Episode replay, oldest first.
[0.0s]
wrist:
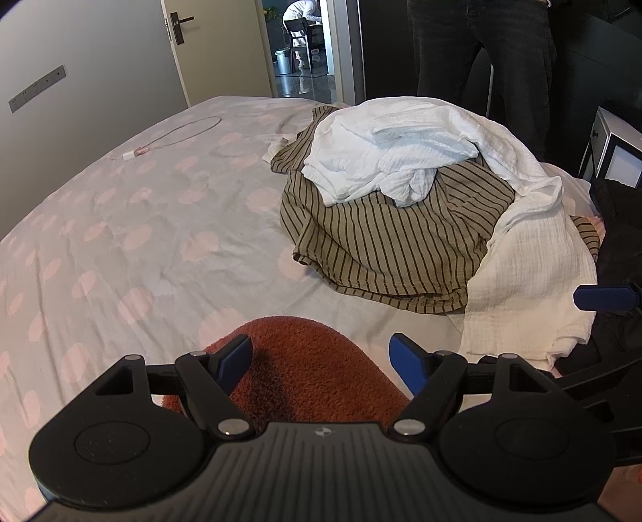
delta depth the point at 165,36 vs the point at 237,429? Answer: approx. 1309 millimeters
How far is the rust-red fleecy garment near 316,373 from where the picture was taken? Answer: approx. 151 millimeters
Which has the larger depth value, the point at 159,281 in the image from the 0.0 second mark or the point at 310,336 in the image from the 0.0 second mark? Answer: the point at 159,281 in the image from the 0.0 second mark
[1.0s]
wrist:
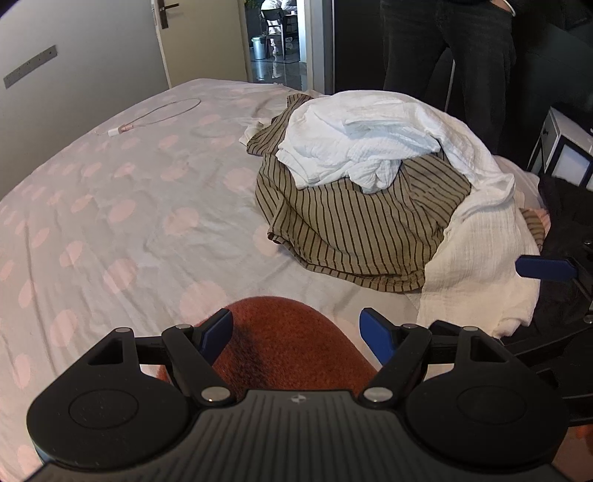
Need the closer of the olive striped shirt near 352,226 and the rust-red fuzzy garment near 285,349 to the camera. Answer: the rust-red fuzzy garment
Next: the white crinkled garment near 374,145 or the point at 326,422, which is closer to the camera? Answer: the point at 326,422
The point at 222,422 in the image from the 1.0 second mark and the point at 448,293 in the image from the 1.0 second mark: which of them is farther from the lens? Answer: the point at 448,293 in the image from the 1.0 second mark
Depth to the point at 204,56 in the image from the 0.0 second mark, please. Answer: approx. 1629 millimeters
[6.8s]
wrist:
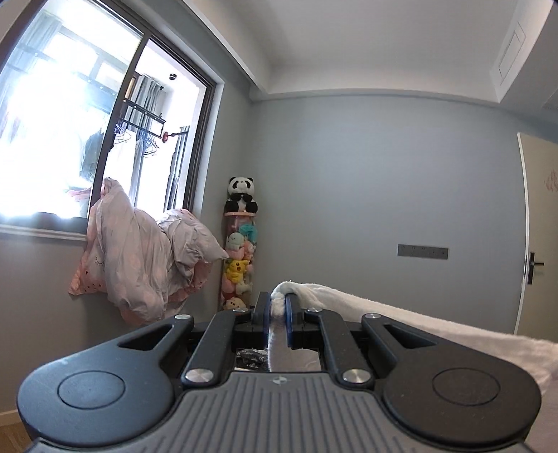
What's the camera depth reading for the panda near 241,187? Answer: approx. 2237 millimeters
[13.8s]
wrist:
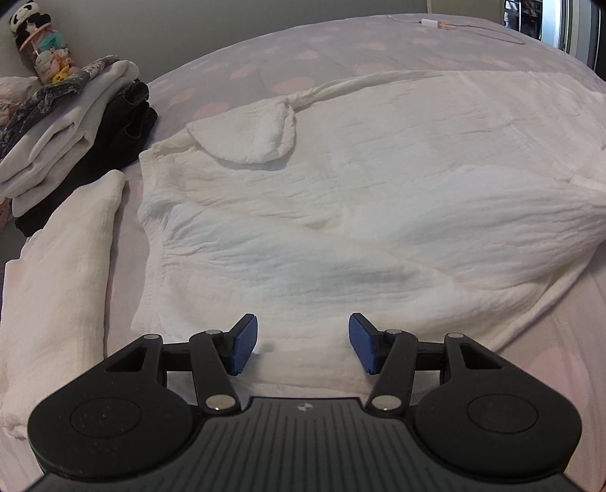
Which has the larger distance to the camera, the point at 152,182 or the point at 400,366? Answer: the point at 152,182
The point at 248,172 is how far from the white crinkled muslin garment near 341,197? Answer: approx. 112 millimeters
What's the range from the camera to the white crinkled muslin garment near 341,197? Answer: approx. 247 millimeters
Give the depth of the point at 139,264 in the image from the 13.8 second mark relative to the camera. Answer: approx. 254 millimeters
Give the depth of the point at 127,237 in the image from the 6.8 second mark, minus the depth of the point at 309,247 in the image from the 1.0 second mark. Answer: 674 millimeters
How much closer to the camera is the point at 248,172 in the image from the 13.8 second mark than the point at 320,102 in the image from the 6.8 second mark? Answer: 2030 millimeters
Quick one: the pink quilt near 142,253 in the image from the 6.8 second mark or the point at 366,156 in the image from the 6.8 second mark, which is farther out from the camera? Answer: the point at 366,156 in the image from the 6.8 second mark
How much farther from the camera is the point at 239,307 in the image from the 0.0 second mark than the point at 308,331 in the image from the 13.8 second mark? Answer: 194 millimeters
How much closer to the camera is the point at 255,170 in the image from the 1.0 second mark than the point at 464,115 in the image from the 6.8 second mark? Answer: 1284 millimeters
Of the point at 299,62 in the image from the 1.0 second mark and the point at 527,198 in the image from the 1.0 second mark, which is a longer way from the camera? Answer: the point at 299,62 in the image from the 1.0 second mark
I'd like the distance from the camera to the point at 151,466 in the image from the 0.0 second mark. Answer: approx. 42 millimeters
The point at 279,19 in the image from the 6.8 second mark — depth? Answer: approx. 1741 millimeters
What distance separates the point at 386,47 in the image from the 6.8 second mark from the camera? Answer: approx. 1812 millimeters
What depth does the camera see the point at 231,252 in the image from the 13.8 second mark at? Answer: approx. 231 millimeters
